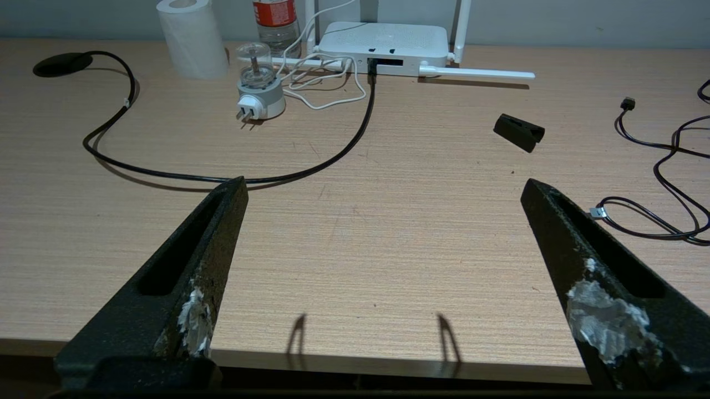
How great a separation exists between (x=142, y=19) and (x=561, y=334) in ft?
2.611

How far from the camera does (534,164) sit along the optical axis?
422mm

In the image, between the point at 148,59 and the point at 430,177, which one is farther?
the point at 148,59

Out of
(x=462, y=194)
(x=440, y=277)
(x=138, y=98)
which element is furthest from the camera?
(x=138, y=98)

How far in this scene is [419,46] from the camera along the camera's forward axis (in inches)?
22.15

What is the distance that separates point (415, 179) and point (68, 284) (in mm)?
343

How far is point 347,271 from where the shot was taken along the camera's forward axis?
0.319 metres

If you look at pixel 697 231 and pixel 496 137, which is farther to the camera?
pixel 496 137

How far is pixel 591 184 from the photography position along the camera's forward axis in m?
0.400

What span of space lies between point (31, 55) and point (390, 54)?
626 millimetres

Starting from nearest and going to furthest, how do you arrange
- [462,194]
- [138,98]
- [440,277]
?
[440,277] < [462,194] < [138,98]

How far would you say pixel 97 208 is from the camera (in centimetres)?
37.0

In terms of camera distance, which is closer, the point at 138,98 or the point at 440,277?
the point at 440,277

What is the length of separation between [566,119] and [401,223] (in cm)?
30.3

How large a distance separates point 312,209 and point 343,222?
37 mm

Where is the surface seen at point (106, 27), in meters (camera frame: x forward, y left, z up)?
(0.668, 0.463, 0.331)

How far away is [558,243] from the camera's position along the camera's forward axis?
0.098m

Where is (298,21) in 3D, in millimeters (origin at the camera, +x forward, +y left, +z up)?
(610, 95, 312)

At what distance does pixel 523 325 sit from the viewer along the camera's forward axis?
0.284 meters

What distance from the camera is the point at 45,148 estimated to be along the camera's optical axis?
0.443 m

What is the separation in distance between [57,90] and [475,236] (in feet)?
2.070

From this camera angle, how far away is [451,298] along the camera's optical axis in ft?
0.988

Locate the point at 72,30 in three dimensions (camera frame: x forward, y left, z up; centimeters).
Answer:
(67.7, 53.5, 33.0)
